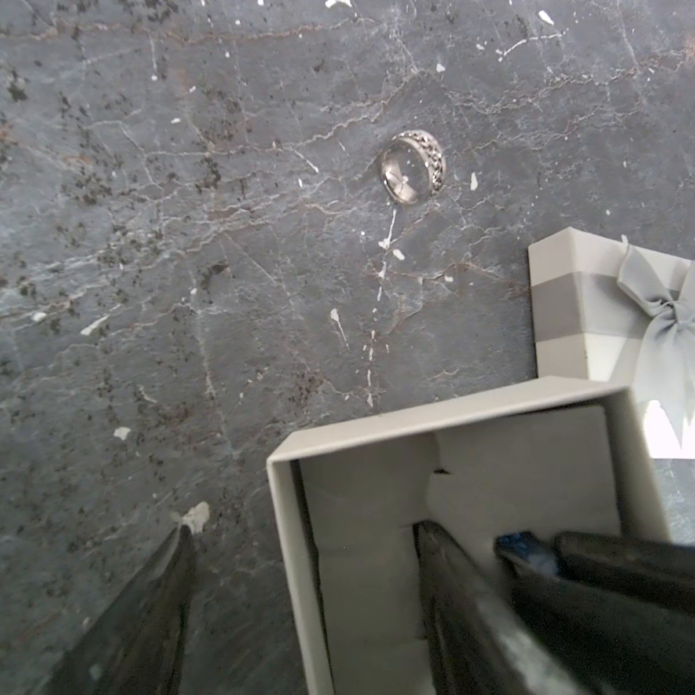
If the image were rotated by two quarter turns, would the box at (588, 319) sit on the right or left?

Left.

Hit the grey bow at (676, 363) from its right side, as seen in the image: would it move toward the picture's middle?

Yes.

